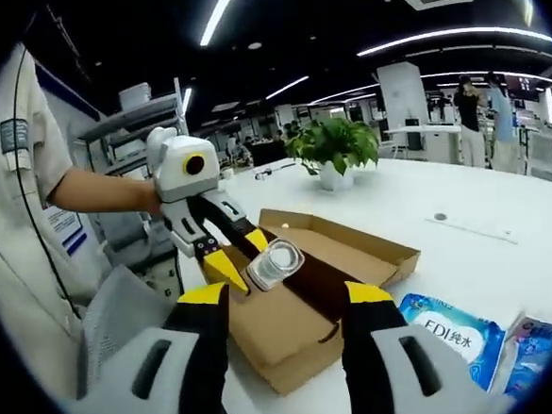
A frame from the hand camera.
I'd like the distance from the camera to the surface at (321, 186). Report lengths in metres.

About 0.87 m.

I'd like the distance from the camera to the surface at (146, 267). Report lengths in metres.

About 1.66 m.

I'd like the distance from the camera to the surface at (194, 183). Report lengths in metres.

About 0.21 m.

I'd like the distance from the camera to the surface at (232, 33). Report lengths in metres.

About 2.08 m.

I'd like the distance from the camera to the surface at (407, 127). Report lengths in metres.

About 2.90 m.

